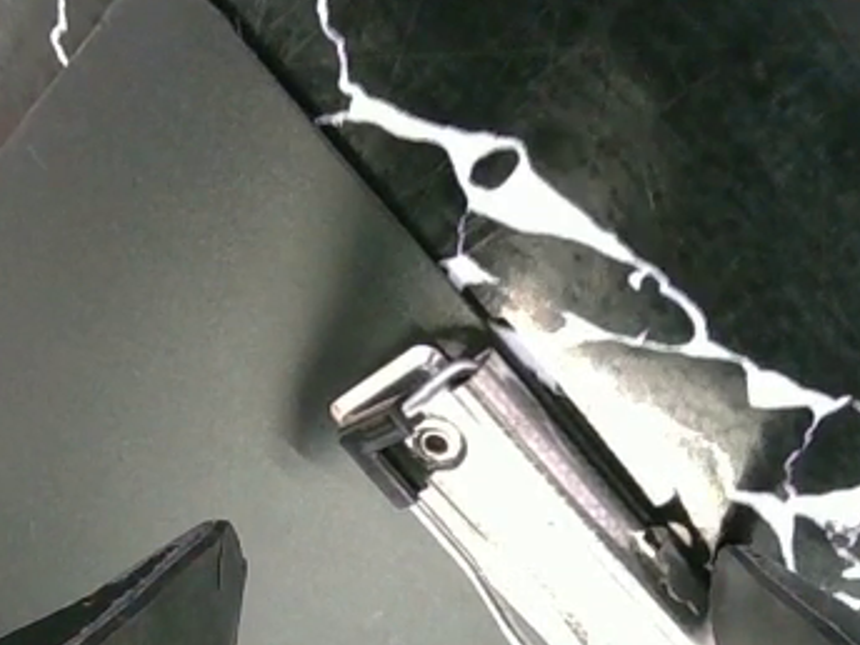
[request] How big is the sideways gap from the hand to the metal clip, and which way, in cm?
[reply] right 1.9 cm
